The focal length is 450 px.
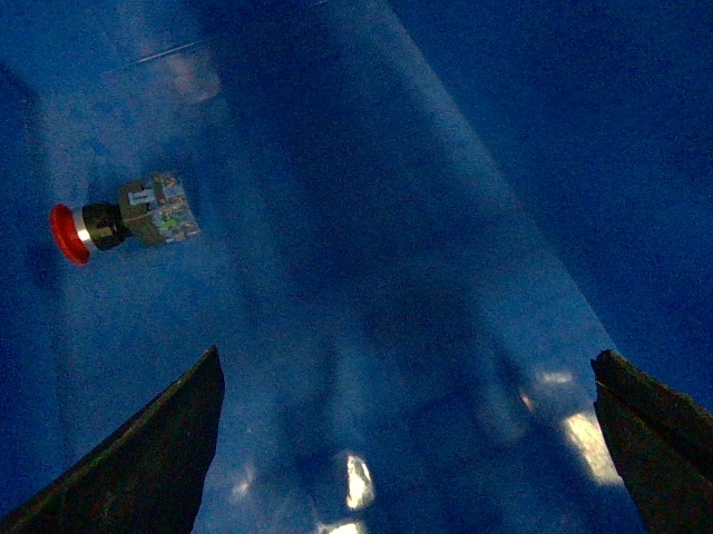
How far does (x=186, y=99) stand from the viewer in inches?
14.25

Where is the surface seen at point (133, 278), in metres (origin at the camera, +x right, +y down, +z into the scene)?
(-0.154, 0.002, 0.297)

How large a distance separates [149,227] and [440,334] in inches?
7.54

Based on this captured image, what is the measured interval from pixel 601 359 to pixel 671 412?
20 millimetres

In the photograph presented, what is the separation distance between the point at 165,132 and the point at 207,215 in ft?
0.291

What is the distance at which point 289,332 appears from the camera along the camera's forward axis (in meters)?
0.272

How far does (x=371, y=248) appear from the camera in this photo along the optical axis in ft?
0.976

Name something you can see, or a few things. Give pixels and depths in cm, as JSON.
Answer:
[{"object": "red button", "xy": [124, 217], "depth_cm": 27.3}]

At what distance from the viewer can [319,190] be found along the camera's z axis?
1.051 feet

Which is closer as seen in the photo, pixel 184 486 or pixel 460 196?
pixel 184 486

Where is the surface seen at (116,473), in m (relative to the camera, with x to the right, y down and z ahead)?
(-0.039, 0.031, 0.069)

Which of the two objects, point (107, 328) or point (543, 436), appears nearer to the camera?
point (543, 436)

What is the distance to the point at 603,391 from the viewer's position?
100 millimetres

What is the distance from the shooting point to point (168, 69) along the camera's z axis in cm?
37.4

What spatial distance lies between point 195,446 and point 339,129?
29.2 centimetres

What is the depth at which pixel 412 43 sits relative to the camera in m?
0.369

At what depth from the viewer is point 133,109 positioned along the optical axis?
360mm

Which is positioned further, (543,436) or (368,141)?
(368,141)
